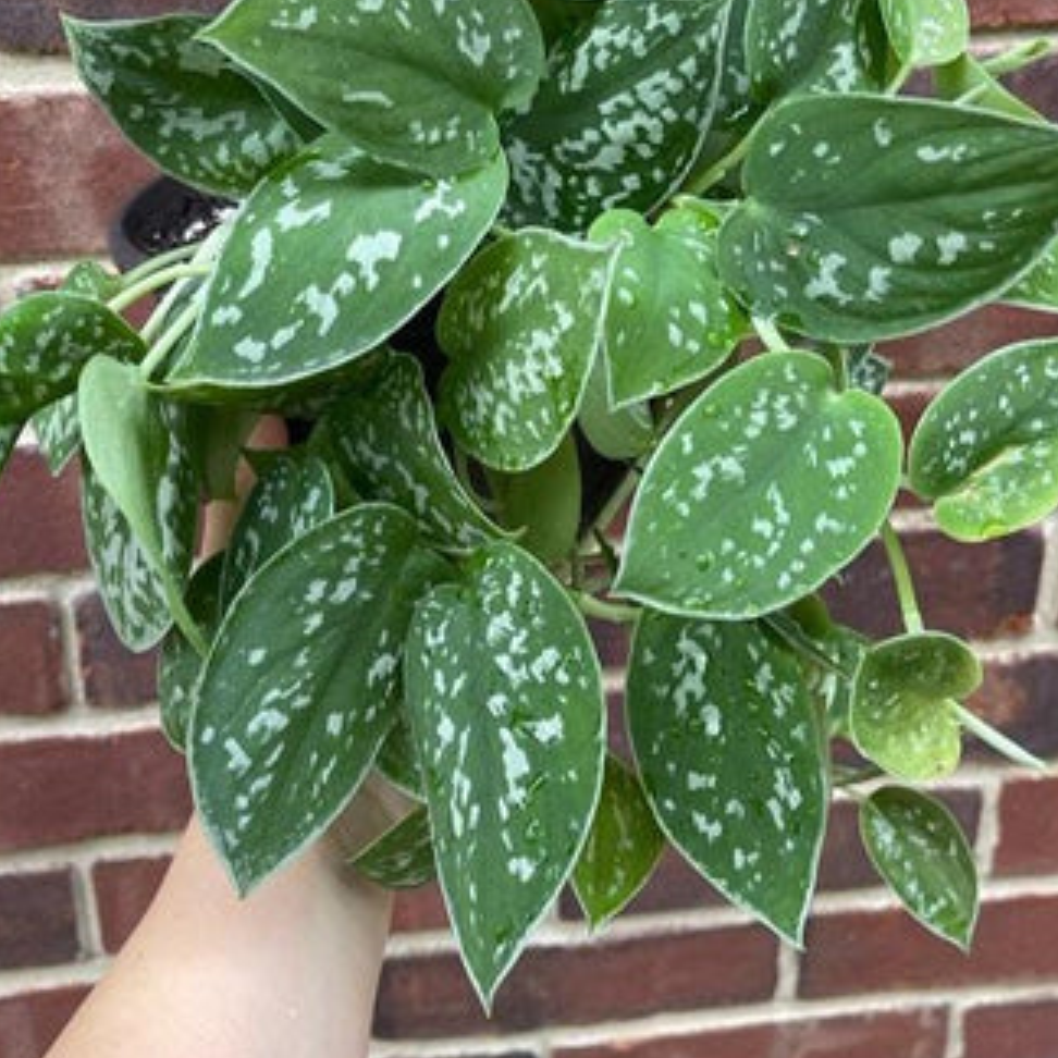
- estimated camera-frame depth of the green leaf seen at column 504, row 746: 60 cm
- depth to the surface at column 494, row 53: 61 cm
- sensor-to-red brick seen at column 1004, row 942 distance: 112 cm
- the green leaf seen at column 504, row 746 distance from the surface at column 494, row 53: 17 cm
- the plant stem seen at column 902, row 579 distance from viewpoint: 67 cm
